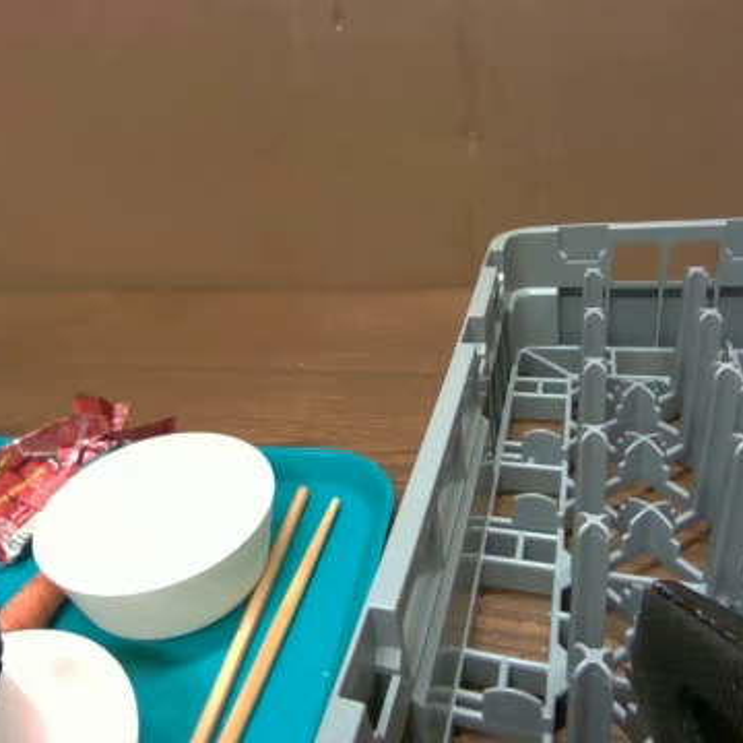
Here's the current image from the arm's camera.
- If the bowl at (151, 533) were pushed directly away from the centre of the photo, which way would it move in the image, left or right?
= left
- If someone accidentally deleted half the image and the bowl at (151, 533) vanished, which half went, right or left?
= left
